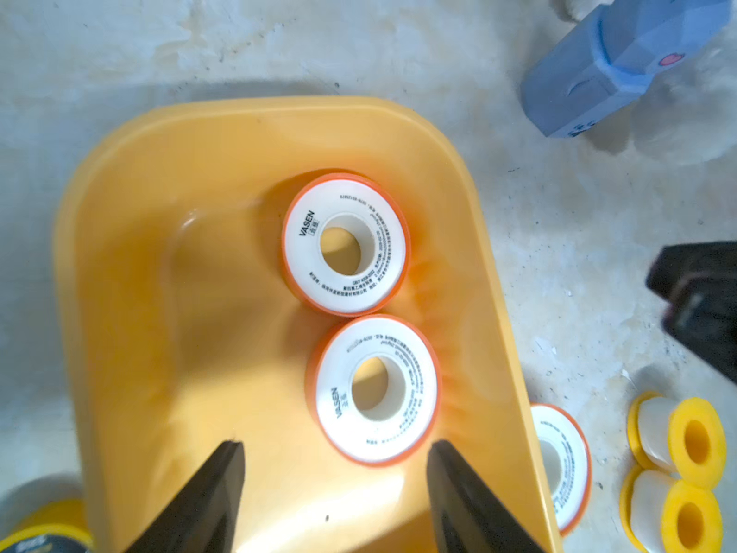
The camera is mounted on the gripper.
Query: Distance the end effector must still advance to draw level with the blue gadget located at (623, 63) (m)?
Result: 0.165 m
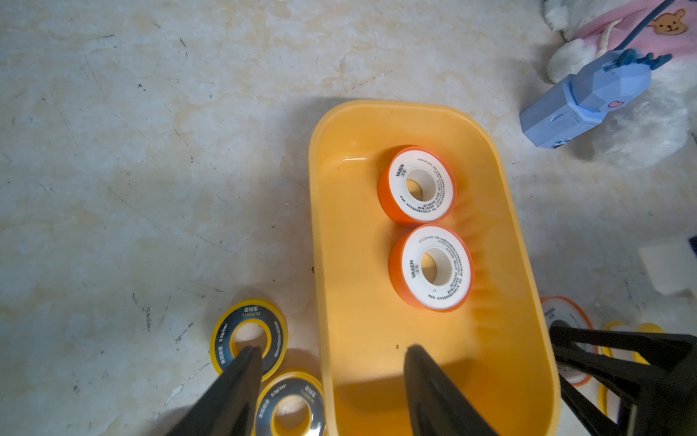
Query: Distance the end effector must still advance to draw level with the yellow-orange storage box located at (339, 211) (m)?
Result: 0.144 m
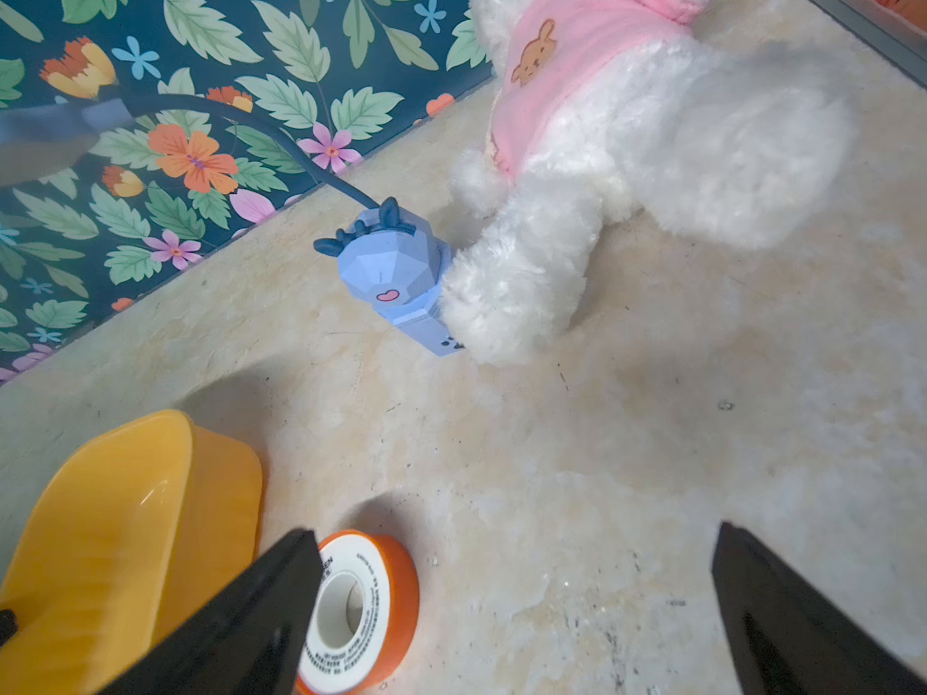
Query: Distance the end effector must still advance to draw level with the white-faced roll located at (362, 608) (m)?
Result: 0.076 m
